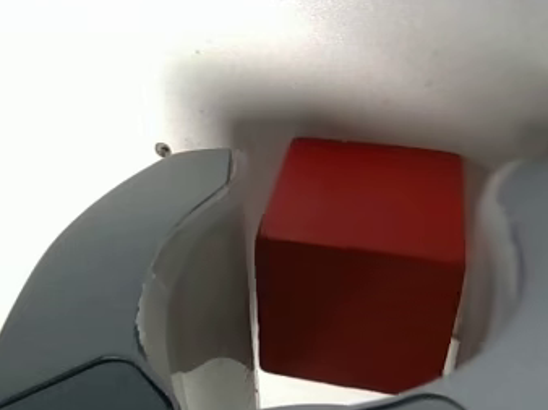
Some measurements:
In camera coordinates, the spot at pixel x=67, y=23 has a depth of 0.148 meters.
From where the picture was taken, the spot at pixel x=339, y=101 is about 0.146 meters away.
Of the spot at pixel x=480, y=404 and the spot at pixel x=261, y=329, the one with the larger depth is the spot at pixel x=261, y=329.
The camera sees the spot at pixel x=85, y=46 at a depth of 0.151 meters.
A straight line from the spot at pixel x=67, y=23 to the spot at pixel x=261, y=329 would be 0.085 meters long.
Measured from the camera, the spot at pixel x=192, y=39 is 0.145 meters away.
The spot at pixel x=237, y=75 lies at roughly 0.147 meters from the camera.
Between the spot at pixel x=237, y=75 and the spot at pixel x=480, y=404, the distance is 0.103 meters.
